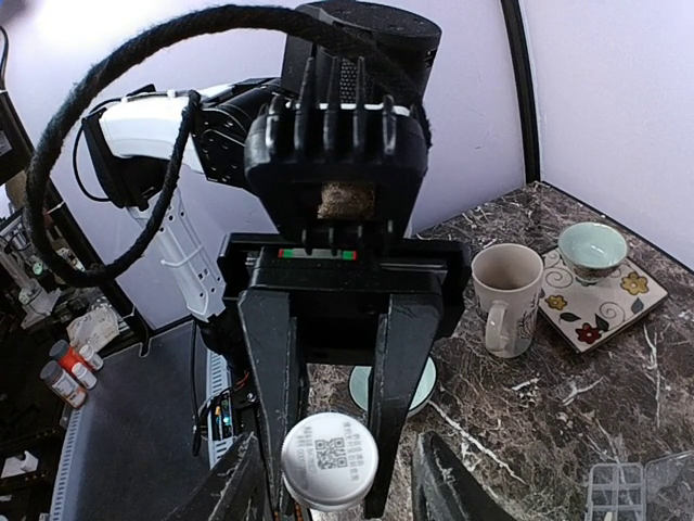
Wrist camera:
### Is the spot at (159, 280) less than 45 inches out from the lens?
yep

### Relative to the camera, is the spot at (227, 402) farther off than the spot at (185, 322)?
nope

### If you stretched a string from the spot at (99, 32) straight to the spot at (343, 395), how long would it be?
My estimate is 28.0 inches.

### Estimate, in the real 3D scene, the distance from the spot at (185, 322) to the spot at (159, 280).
I'd say 4.4 inches.

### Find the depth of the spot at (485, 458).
That's 14.6 inches.

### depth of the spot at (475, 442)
Depth: 15.5 inches.

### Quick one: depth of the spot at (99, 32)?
About 18.0 inches from the camera.

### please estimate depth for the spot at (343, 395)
Its depth is about 20.1 inches.

